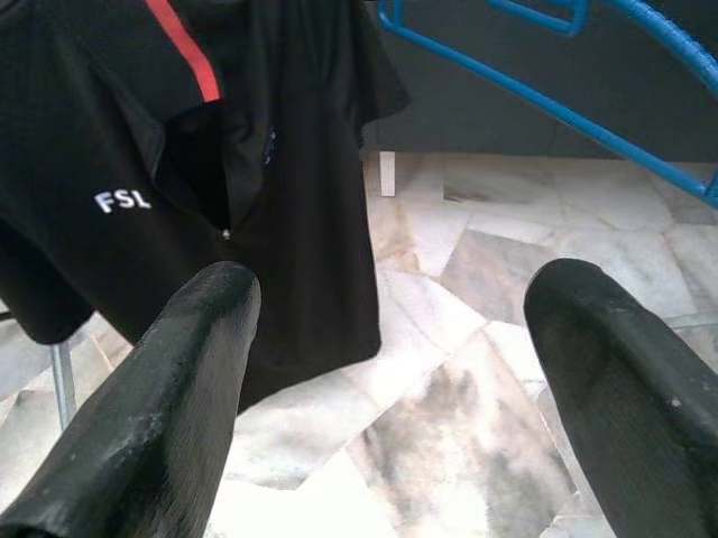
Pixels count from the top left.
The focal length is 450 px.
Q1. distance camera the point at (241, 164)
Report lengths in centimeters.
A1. 38.9 cm

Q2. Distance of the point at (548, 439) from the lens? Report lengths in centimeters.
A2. 77.0 cm

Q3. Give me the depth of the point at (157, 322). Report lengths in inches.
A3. 2.9 in

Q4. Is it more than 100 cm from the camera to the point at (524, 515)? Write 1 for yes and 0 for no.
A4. 0

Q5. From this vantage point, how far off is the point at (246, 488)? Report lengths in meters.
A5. 0.754 m

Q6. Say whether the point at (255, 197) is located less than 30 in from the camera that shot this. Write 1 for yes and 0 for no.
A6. 1

